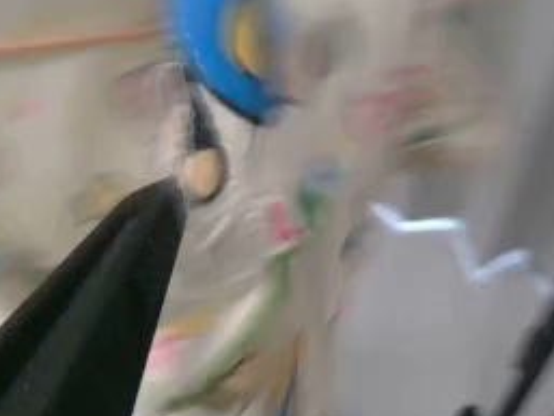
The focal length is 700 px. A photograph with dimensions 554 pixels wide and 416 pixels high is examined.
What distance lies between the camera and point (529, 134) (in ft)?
3.84

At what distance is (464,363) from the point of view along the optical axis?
4.101ft

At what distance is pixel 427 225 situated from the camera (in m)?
1.45

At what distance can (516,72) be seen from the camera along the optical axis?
112.4 cm

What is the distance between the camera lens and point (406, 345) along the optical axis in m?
1.27

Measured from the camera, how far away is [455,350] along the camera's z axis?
1268 mm

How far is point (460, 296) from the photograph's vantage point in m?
1.35
